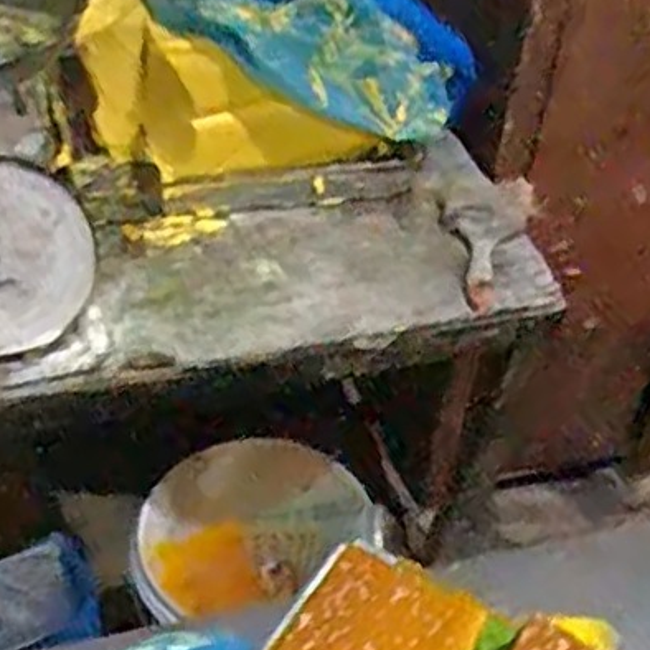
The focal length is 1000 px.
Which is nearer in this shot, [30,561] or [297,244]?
[297,244]

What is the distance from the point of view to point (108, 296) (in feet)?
3.425

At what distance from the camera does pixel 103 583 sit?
1306 millimetres

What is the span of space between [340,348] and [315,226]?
18.8 centimetres

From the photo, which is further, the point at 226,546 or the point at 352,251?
the point at 226,546

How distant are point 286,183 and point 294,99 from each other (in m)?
0.103

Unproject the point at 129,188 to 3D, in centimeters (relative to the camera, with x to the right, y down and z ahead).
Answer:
(-21.3, -14.9, 109.5)

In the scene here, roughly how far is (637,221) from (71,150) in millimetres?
758

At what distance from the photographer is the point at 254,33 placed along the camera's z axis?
41.23 inches

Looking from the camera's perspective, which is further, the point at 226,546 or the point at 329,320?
the point at 226,546

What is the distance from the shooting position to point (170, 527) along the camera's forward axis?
1.316m

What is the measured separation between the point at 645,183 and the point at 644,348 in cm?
31.2

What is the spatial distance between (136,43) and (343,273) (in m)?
0.338

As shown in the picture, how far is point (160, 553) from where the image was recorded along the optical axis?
132.6 centimetres

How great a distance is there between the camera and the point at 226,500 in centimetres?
133.1

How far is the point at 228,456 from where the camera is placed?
51.44 inches

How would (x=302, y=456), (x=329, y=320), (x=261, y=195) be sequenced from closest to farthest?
(x=329, y=320), (x=261, y=195), (x=302, y=456)

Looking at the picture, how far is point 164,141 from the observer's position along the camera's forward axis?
112.0 centimetres

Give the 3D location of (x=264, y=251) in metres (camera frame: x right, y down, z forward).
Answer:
(-0.066, -0.080, 1.093)

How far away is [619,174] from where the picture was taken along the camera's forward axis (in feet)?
4.284

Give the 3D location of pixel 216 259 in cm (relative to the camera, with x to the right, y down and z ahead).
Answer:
(-11.7, -7.1, 108.2)

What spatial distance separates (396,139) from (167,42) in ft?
0.907

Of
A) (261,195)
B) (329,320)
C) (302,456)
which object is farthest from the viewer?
(302,456)
